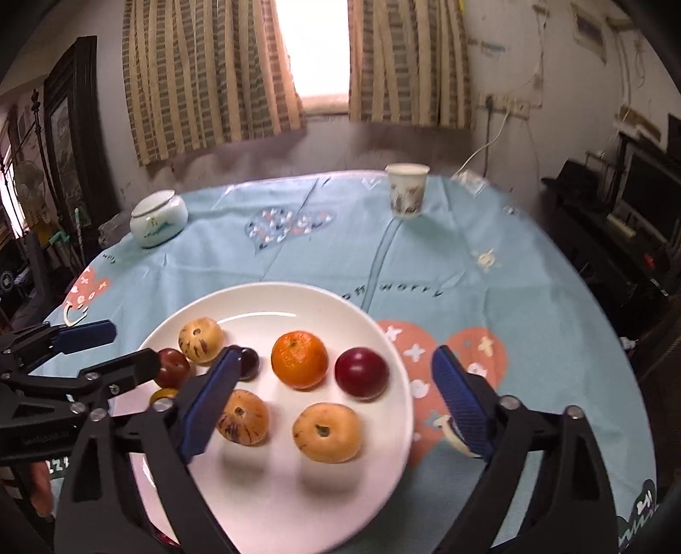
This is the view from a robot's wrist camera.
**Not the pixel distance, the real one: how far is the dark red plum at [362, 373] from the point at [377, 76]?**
37.1in

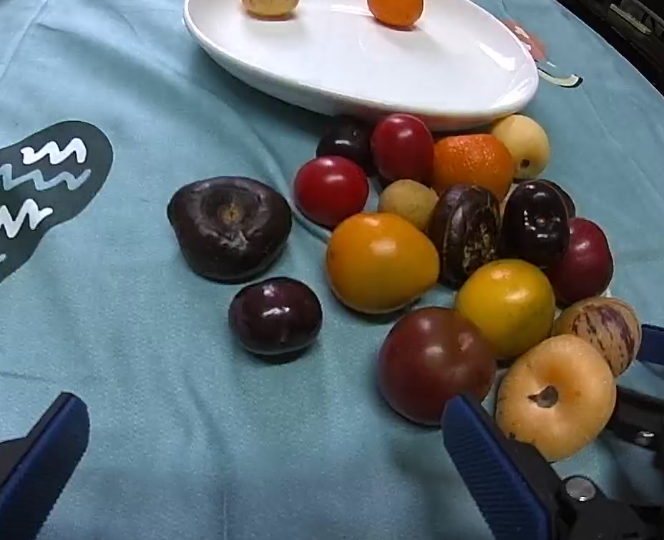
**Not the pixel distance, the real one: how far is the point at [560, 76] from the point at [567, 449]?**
14.0in

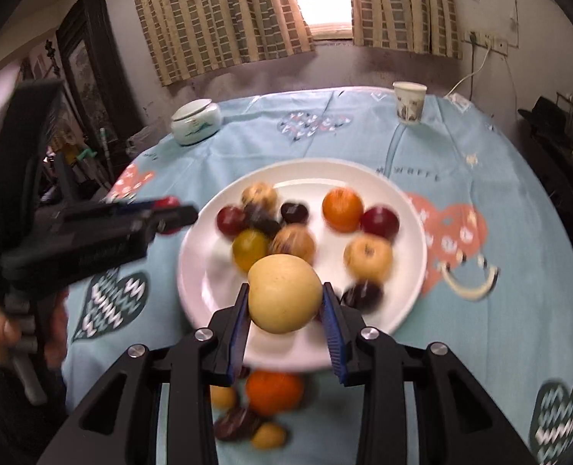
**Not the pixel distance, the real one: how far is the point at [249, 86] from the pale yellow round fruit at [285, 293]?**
49.7in

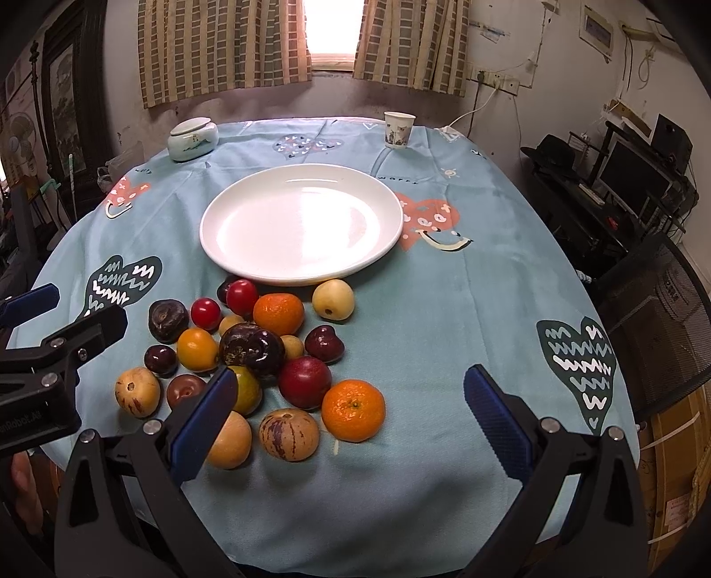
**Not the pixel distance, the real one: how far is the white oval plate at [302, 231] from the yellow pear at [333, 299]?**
5.2in

